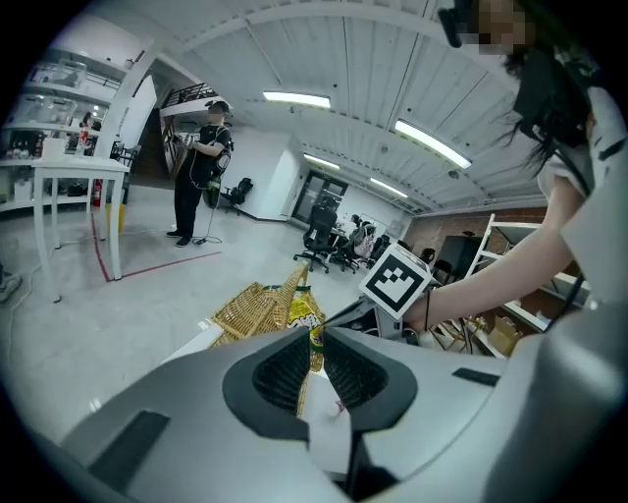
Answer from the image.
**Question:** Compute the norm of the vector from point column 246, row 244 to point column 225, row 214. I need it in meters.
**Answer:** 1.79 meters

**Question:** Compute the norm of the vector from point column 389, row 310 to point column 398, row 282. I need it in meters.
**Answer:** 0.04 meters

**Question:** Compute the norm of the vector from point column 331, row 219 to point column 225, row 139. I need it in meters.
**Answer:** 1.69 meters

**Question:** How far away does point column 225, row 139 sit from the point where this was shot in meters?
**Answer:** 1.18 meters

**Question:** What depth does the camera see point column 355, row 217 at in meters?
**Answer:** 3.34 meters

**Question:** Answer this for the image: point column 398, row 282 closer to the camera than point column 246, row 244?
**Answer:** yes

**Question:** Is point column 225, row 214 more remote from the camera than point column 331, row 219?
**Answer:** yes

